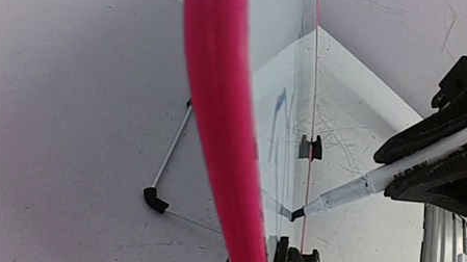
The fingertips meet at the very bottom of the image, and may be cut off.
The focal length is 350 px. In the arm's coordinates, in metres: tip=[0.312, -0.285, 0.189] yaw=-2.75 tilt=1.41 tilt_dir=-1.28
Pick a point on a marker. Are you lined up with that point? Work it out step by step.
Marker: pixel (354, 187)
Going straight down, the gripper lands: below the image
Offset right in the image ≈ 0.038 m
Offset up in the image ≈ 0.037 m
Image right, in the arm's axes = (cos(yaw), sin(yaw)) = (cos(-2.75), sin(-2.75)) = (-0.924, -0.382)
Image up, in the arm's axes = (-sin(yaw), cos(yaw)) = (0.382, -0.924)
Move = offset right × image right + offset up × image up = 0.038 × (-0.924, -0.382) + 0.037 × (0.382, -0.924) = (-0.021, -0.049) m
Goal = tip + move = (0.312, -0.285) + (-0.021, -0.049) = (0.291, -0.334) m
Length of the move = √((-0.021)² + (-0.049)²) = 0.053 m
Lined up (within 0.02 m)? 0.053 ≥ 0.02, so no
